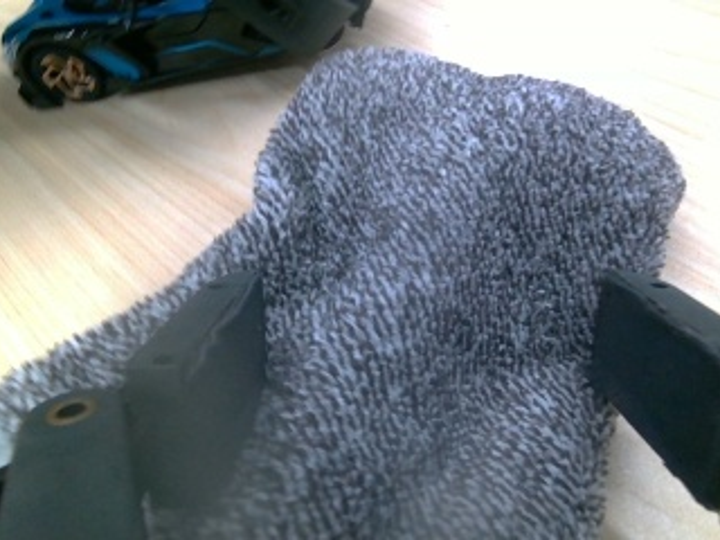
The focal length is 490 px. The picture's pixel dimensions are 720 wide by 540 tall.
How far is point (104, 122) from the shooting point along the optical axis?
178 mm

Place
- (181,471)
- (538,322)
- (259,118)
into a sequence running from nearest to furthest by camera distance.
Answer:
(181,471) < (538,322) < (259,118)

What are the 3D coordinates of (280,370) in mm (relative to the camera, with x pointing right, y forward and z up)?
(-15, 91, -19)

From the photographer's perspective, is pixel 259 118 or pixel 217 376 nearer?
pixel 217 376

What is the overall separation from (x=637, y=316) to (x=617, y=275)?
1.1cm

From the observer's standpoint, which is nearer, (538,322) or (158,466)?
(158,466)

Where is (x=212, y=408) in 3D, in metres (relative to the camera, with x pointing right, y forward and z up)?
(-0.021, 0.072, -0.020)

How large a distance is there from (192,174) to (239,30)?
0.179 feet

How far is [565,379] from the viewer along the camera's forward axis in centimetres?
8.9

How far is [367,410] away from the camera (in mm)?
83

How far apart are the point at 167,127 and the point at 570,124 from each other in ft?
0.442

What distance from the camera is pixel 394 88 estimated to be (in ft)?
0.355

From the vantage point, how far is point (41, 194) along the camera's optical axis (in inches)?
6.34

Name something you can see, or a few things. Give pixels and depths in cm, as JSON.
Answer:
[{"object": "cloth", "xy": [451, 226], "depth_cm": 9.5}, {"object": "car", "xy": [136, 43], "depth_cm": 17.2}]

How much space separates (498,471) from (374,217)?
0.171 feet

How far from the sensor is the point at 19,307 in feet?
0.451

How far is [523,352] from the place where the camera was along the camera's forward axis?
9.2 centimetres

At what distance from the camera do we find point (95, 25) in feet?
0.553
